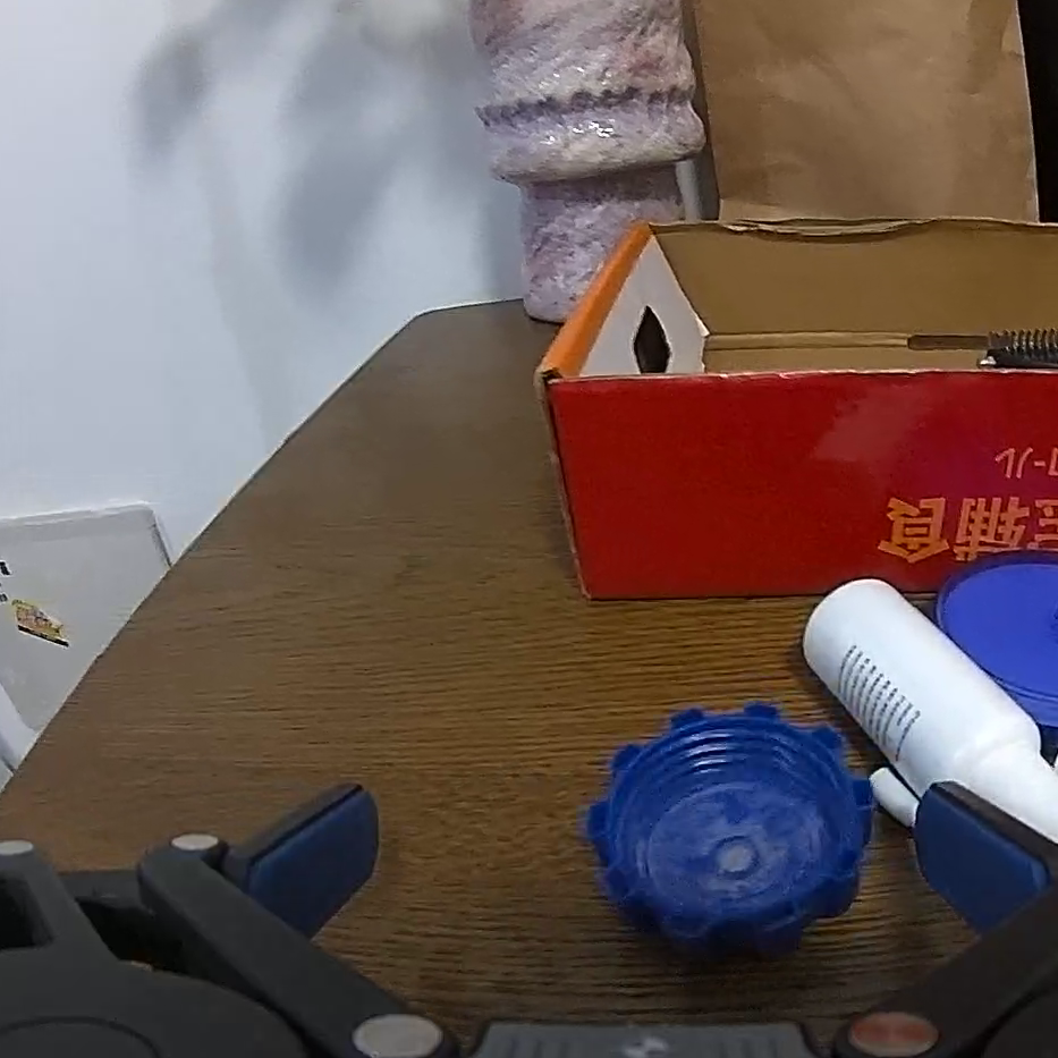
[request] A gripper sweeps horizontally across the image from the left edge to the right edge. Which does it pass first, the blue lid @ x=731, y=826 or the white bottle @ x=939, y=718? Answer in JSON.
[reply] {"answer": "the blue lid"}
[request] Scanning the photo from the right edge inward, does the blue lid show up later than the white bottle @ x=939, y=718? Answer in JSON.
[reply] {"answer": "yes"}
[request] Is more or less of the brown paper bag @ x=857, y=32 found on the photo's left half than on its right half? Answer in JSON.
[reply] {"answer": "less"}
